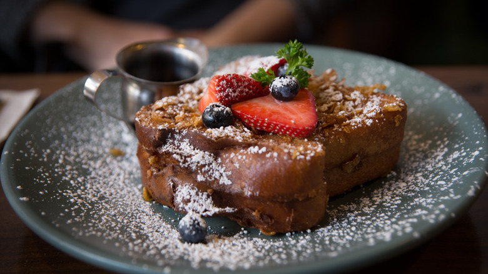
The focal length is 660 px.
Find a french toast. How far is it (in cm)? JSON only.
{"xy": [268, 157], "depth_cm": 29.0}
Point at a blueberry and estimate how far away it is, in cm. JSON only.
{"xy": [217, 116], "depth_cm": 30.4}
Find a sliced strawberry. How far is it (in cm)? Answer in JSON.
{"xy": [279, 114], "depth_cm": 30.4}
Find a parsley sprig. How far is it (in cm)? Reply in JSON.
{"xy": [293, 64], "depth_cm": 32.4}
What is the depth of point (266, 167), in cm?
28.9
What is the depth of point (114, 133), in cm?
39.3
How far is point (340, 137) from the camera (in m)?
0.310
